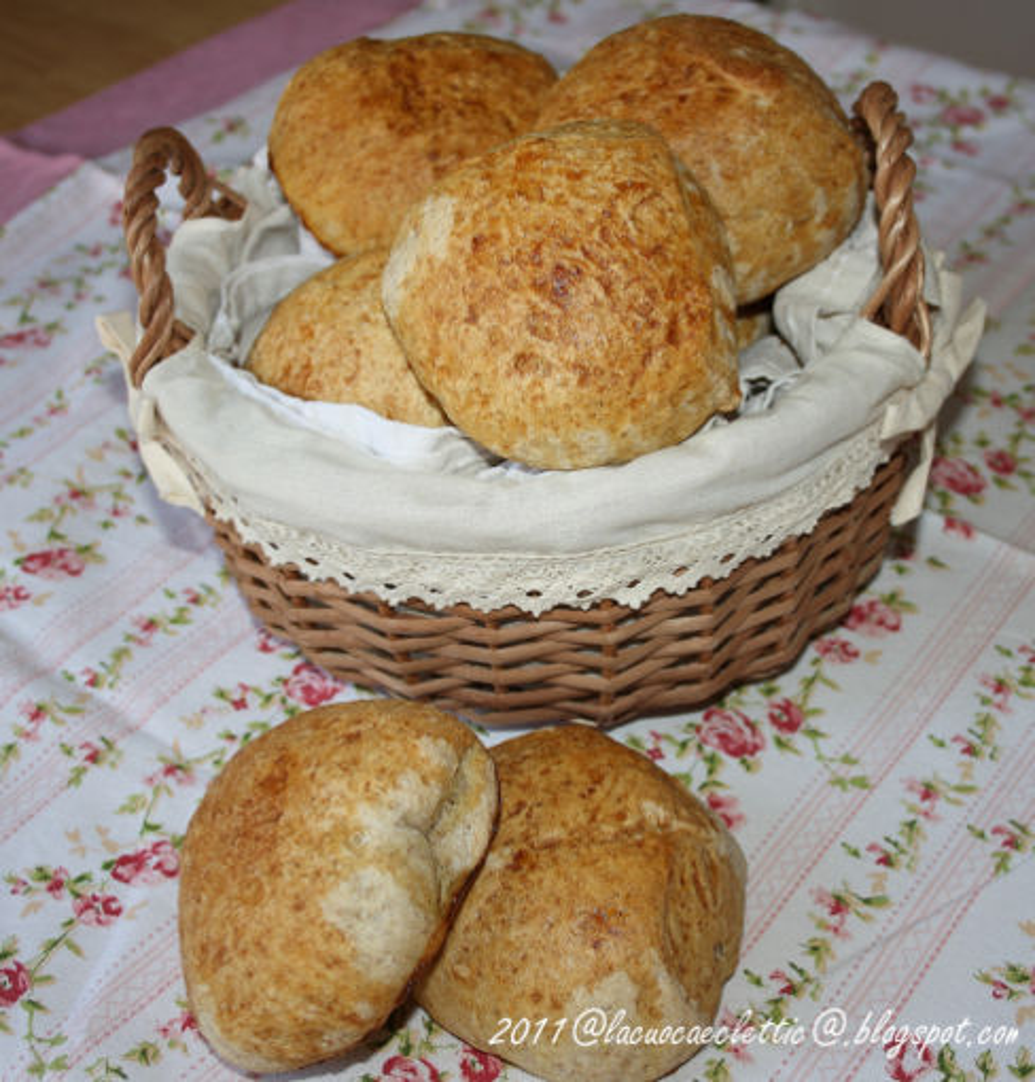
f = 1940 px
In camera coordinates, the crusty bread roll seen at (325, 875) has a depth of 0.548 m.
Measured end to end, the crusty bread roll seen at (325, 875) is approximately 0.115 m.
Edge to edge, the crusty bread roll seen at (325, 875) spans 0.078 m.
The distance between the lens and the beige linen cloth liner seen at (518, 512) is 0.584 m.
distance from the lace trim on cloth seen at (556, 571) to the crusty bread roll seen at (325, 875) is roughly 0.119 m
